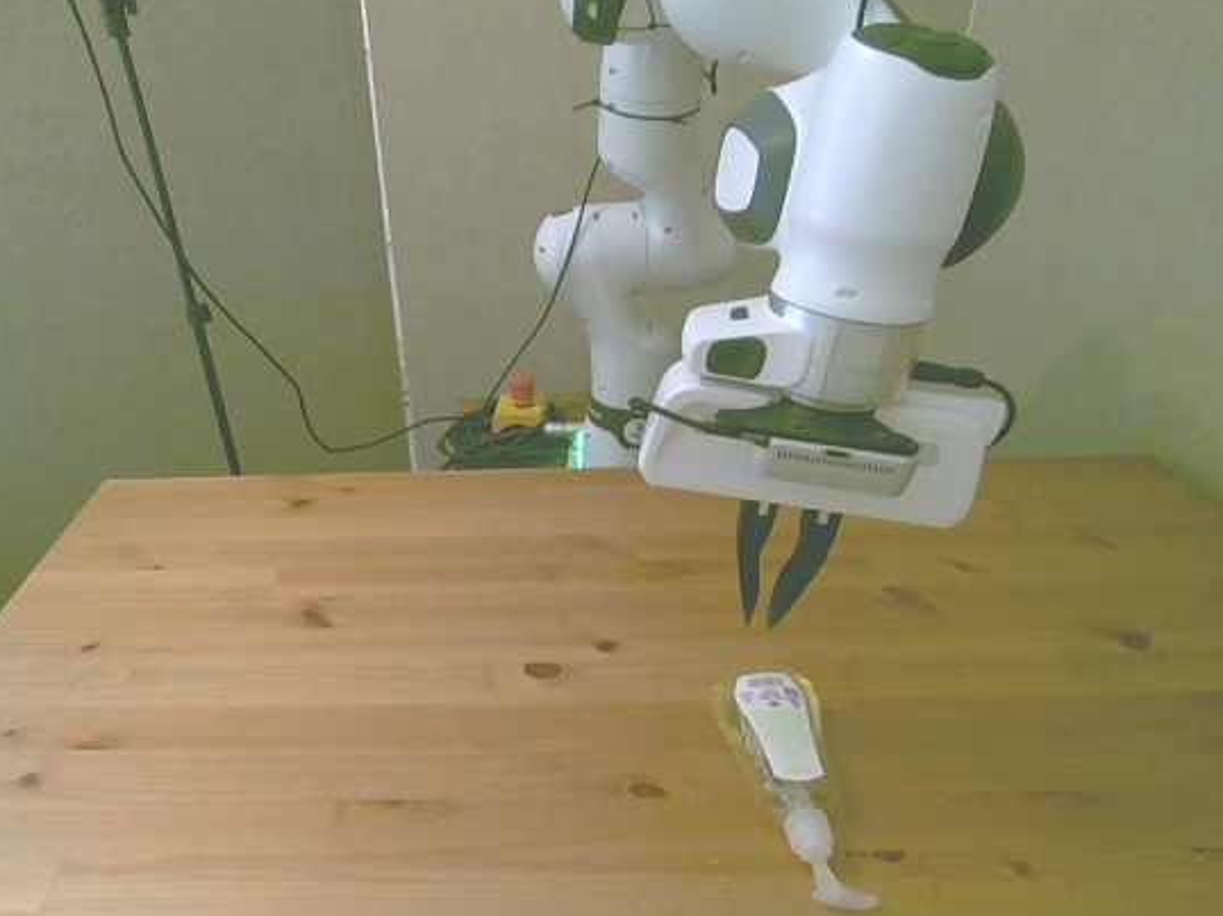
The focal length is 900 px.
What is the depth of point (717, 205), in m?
0.546
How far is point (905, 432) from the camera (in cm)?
51.2
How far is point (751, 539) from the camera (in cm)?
57.1
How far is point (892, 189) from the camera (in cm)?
42.8
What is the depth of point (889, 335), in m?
0.465
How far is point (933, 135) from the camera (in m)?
0.416
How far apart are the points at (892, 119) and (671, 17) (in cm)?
31.5
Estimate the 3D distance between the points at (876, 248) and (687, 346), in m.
0.106
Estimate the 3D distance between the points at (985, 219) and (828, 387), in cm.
15.5
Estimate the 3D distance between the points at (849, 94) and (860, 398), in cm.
15.1
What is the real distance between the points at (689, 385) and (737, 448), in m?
0.053
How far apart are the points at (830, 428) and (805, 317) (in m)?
0.078
